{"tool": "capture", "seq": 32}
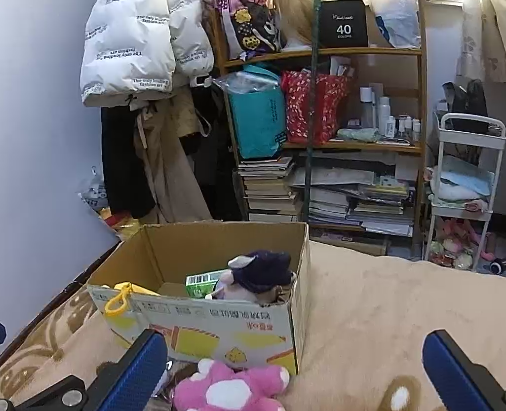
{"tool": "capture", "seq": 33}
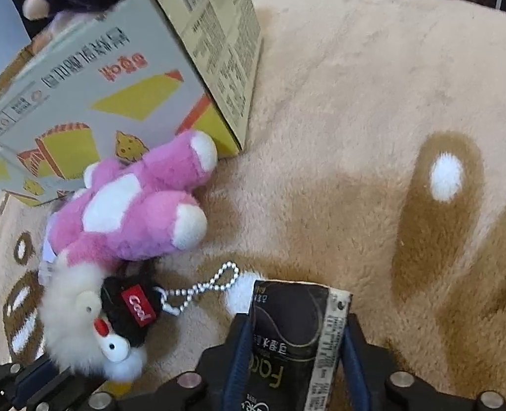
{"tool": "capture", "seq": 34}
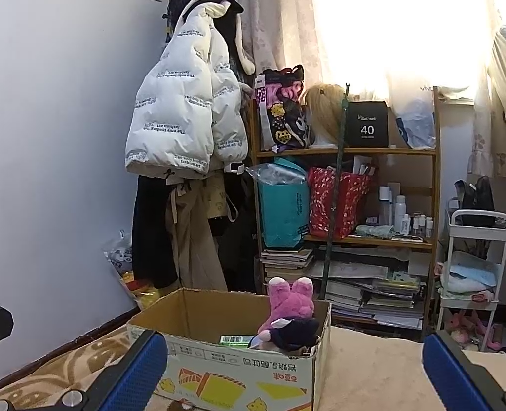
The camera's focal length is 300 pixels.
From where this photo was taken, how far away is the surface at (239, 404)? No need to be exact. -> Roughly 12 inches.
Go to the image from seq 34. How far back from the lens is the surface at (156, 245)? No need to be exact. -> It's about 46 inches away.
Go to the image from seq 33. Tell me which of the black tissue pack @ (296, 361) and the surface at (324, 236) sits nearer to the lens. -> The black tissue pack @ (296, 361) is nearer.
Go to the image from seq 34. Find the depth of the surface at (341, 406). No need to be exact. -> It's about 12 inches away.
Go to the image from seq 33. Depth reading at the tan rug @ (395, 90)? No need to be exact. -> I'd estimate 7 inches.
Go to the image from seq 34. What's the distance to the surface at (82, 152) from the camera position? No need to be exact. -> 46 inches from the camera.
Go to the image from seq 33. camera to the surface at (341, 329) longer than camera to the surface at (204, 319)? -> No
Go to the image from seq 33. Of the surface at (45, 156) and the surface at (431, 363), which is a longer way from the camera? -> The farther one is the surface at (45, 156).
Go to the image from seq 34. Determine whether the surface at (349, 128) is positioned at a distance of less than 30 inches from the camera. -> No
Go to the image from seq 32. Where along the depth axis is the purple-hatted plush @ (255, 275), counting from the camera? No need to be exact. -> Looks like 10 inches.
